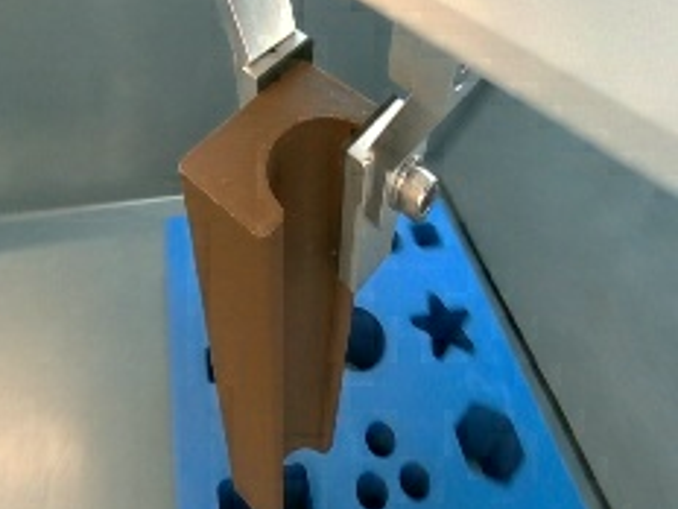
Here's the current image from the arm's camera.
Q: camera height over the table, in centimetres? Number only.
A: 29.0
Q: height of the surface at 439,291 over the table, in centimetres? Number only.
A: 4.9
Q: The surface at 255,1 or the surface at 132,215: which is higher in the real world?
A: surface at 255,1
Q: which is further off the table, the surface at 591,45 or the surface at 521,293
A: surface at 591,45
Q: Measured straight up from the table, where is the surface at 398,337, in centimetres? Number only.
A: 5.0
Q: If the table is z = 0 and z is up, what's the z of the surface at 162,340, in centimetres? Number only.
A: 0.0
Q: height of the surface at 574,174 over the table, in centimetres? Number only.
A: 7.7
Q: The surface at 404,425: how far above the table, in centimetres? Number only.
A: 4.9
